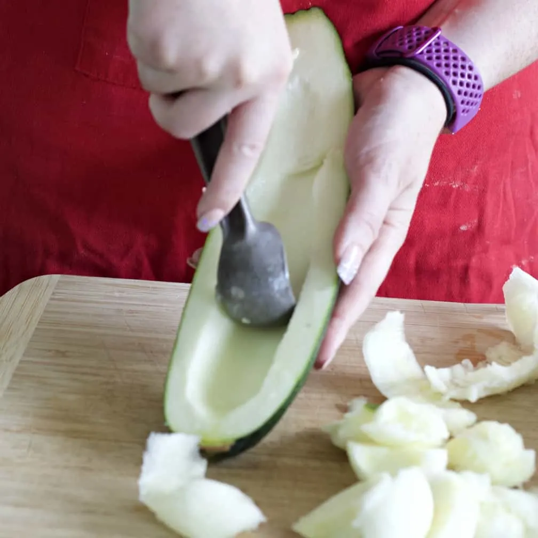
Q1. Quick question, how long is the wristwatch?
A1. 6.7cm

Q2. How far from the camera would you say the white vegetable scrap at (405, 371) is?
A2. 54.1cm

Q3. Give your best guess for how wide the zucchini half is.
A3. 7.4cm

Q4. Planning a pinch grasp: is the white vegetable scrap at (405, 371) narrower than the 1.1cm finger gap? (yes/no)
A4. No

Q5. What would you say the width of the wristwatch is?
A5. 2.4cm

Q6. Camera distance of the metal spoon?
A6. 49.2cm

